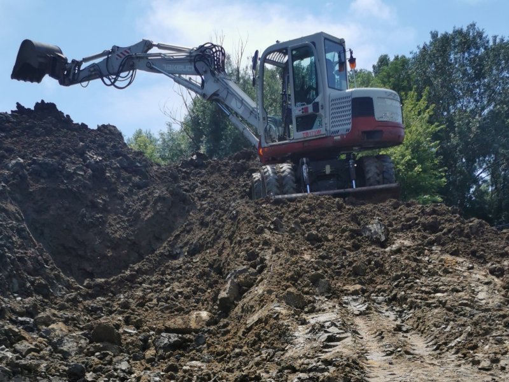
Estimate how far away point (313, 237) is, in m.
10.953
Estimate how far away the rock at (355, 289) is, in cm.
911.7
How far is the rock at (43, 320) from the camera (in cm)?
860.2
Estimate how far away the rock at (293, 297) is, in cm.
858.6
